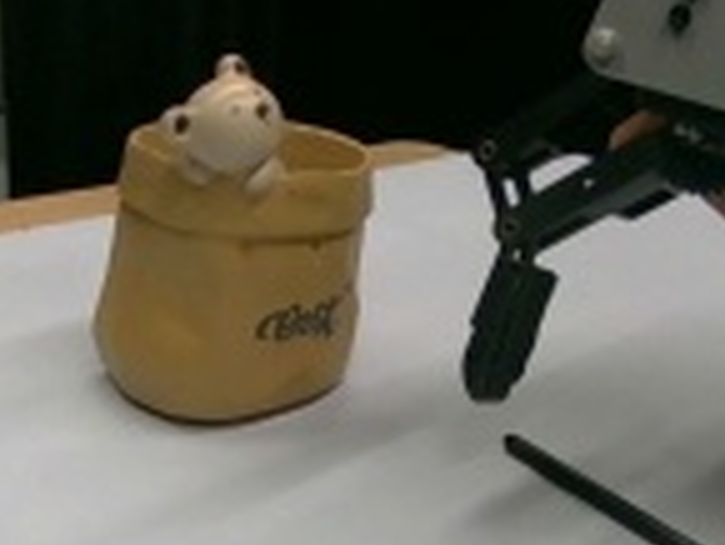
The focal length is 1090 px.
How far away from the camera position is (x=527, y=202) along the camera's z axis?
0.30 meters

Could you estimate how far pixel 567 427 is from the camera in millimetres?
356

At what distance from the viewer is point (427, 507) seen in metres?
0.30

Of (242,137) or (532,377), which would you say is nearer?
(242,137)

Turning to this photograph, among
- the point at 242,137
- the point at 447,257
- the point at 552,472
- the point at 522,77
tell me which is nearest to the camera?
the point at 242,137

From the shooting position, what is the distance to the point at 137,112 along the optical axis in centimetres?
268.6

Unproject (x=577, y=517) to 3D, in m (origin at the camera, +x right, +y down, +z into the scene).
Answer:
(0.061, 0.069, 0.302)

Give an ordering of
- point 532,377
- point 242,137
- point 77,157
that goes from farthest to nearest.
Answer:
point 77,157 > point 532,377 > point 242,137

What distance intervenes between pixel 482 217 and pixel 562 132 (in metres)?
0.29

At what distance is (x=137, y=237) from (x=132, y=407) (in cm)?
5.6

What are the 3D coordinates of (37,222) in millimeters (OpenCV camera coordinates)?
(-164, -24, 547)

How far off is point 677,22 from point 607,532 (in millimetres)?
140

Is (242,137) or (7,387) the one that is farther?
(7,387)

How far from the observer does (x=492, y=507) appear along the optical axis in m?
0.30

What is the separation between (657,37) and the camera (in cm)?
22.9

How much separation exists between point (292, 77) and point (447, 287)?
1260mm

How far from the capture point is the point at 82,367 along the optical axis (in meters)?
0.36

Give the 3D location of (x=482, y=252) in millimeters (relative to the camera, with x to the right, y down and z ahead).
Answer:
(57, -8, 529)

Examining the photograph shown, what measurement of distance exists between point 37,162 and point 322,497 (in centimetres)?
234.9

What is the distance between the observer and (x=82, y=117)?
2561mm

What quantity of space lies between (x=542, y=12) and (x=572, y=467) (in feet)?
4.11

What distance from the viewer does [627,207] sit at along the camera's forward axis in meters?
0.30

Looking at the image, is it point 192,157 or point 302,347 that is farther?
point 302,347
